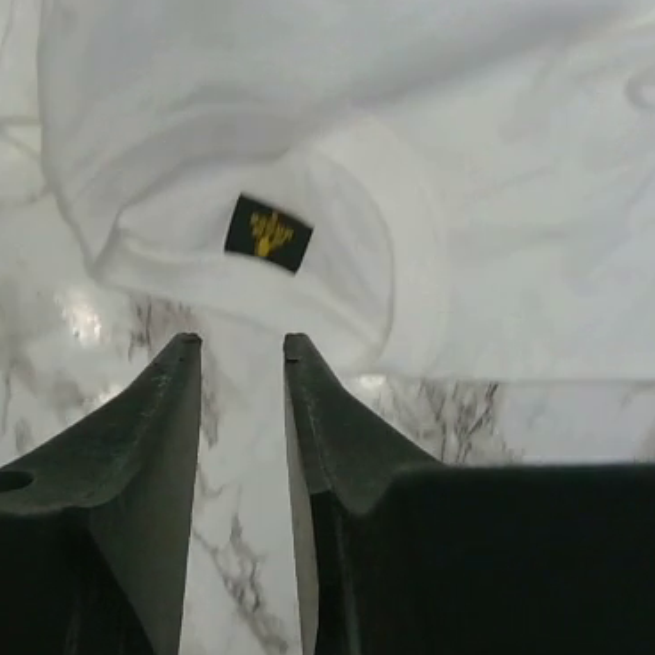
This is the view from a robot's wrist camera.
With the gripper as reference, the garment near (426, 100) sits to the right.
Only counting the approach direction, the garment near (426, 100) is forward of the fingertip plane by 8in.
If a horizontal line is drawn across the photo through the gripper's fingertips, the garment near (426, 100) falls above it.
